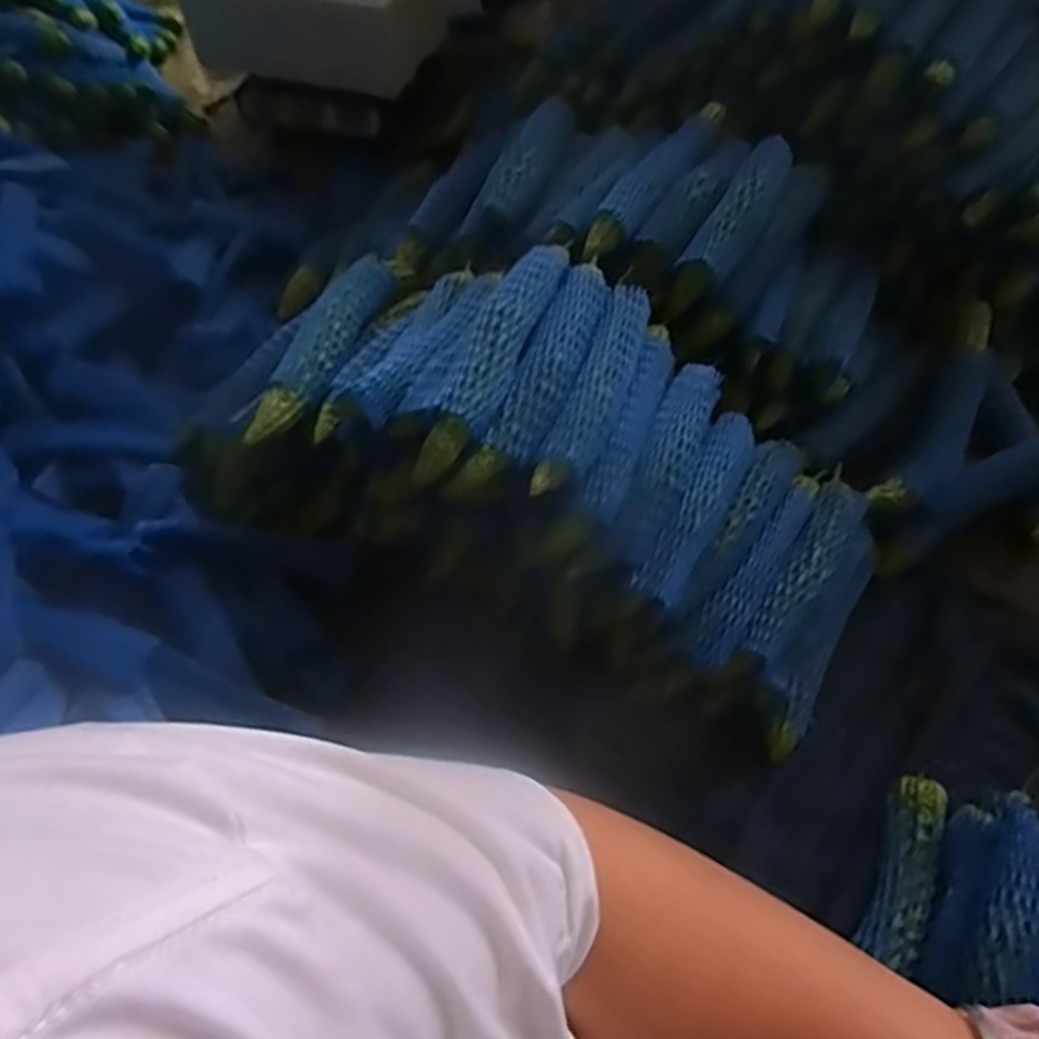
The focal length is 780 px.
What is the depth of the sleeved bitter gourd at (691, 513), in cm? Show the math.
Edges: (746, 417), (648, 598)
Real size ≈ 19.9 cm
Size in the image = √((746 - 648)² + (598 - 417)²) = 206 px
Distance = focal length × real size / size in the image = 780 × 19.9 / 206 = 75.3 cm
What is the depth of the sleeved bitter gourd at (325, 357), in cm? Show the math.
Edges: (381, 259), (248, 445)
Real size ≈ 26.0 cm
Size in the image = √((381 - 248)² + (445 - 259)²) = 229 px
Distance = focal length × real size / size in the image = 780 × 26.0 / 229 = 88.6 cm
